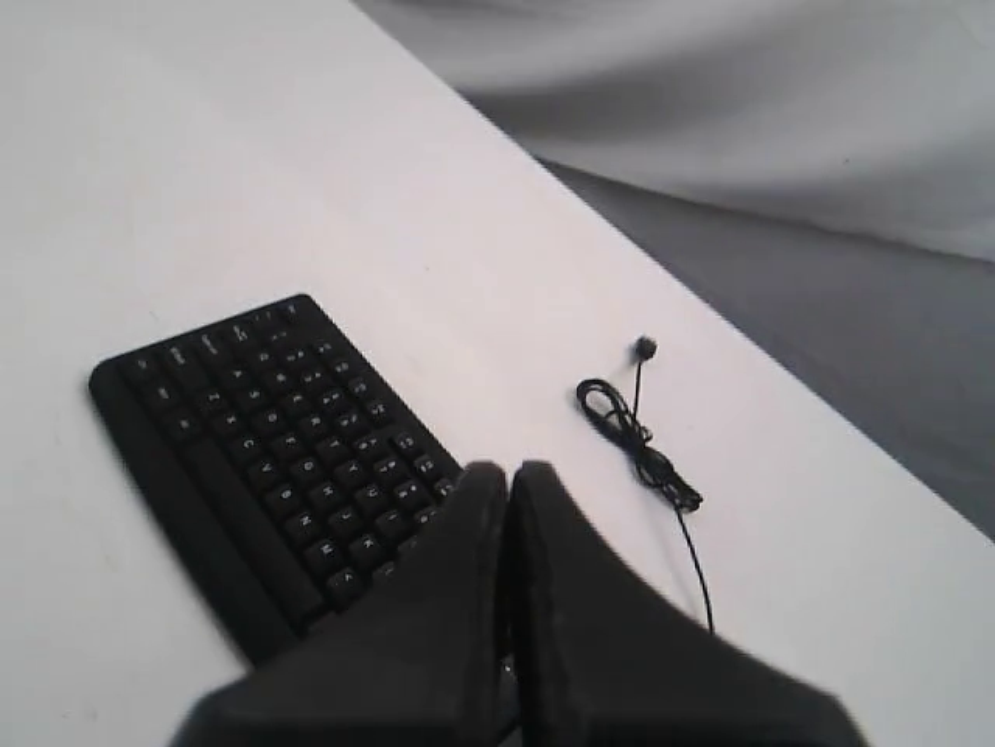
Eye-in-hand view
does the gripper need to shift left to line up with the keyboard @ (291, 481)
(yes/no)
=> yes
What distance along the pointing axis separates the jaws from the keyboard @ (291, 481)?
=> 259 mm
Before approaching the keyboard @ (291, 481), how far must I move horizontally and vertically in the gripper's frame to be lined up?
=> left: 108 mm; down: 140 mm
